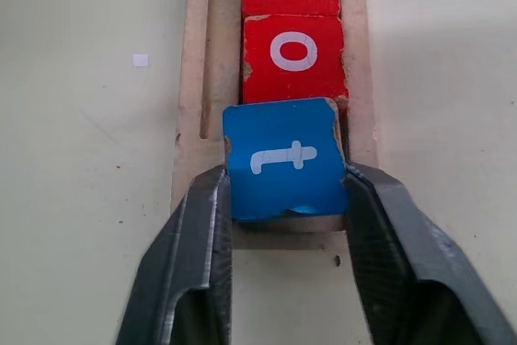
**What's the distance to the blue block seen at [285, 158] from the camera position? Roughly is fine. Spell it out.**
Ten centimetres.

**Is the breadth of the blue block seen at [285, 158] smaller than 1 centimetre? Return a boolean.**
False

